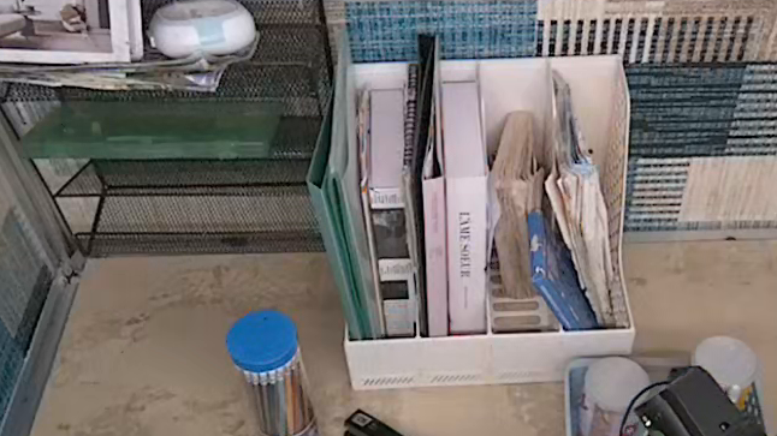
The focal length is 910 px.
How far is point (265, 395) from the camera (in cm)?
89.7
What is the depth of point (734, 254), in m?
1.218
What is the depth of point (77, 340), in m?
1.136
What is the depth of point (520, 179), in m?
1.018
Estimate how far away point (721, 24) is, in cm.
103.7
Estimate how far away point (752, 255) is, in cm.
121.6
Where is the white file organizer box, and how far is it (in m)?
(491, 205), 0.957 m
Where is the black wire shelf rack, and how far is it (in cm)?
(176, 156), 97.0 cm
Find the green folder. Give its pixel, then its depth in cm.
(337, 173), 84.7 cm
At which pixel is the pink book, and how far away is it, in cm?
(458, 269), 101.3 cm
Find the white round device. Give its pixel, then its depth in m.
(208, 25), 0.871 m
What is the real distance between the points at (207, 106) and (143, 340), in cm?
30.0
